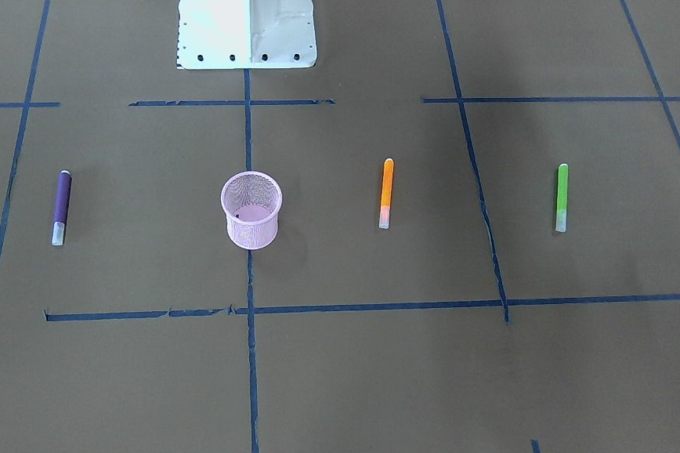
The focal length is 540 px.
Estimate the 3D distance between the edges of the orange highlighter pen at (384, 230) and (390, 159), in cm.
13.2
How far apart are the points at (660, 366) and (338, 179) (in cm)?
57.8
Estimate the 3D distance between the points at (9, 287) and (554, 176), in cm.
93.1
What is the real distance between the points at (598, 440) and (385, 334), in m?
0.34
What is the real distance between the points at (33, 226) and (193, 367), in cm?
35.5
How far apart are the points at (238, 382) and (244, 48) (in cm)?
60.6
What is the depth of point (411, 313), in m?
0.84
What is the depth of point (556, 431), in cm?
78.0
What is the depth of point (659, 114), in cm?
103.0
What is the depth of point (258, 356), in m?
0.81
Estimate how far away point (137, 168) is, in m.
0.93
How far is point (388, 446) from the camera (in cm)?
75.8
